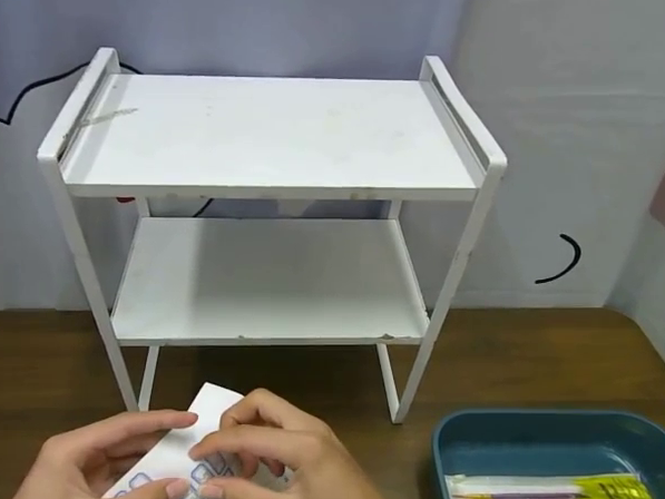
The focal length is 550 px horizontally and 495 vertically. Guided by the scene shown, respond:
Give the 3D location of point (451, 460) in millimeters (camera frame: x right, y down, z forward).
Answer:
(128, 251, 573)

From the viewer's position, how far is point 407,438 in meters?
0.59

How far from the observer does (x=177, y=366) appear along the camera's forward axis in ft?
2.12

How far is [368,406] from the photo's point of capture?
628 mm

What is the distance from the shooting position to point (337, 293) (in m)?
0.53

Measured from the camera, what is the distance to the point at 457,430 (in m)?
0.59

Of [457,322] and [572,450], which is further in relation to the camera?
[457,322]

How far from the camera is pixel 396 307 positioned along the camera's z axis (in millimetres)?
525

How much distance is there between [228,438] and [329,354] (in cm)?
38.1

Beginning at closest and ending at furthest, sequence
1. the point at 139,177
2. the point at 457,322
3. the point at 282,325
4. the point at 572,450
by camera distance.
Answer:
the point at 139,177, the point at 282,325, the point at 572,450, the point at 457,322

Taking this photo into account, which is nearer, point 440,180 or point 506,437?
point 440,180

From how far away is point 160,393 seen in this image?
60.1 cm

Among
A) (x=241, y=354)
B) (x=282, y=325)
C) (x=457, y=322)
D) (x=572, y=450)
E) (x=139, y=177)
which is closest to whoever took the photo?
(x=139, y=177)

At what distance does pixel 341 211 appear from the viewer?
0.64 meters

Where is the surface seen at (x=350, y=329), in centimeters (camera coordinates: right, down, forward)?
(1.6, 8.1, 49.8)

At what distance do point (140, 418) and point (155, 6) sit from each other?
1.256ft

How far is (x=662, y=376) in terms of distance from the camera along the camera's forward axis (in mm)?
700

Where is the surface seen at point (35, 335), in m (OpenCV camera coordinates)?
(-0.377, 0.119, 0.661)

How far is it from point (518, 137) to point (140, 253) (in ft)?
1.41

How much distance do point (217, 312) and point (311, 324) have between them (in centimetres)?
8.8

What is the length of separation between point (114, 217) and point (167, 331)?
0.22 metres

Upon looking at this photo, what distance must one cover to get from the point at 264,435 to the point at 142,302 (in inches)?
9.74
